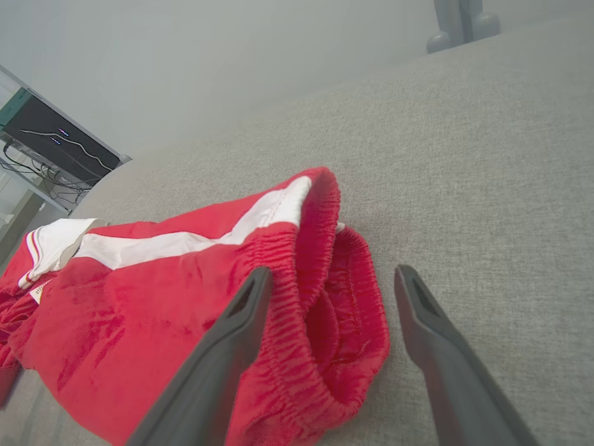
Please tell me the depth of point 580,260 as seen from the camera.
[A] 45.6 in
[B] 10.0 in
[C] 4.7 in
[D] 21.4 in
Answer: C
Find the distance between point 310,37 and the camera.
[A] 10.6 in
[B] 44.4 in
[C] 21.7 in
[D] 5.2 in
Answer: C
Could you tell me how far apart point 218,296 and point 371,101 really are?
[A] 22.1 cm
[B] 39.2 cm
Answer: A
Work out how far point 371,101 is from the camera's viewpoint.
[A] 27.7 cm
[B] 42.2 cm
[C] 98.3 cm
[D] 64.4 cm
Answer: A
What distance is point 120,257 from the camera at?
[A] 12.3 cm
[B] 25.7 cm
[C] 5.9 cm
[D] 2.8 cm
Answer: B
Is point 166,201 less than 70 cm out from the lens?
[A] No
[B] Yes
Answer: B
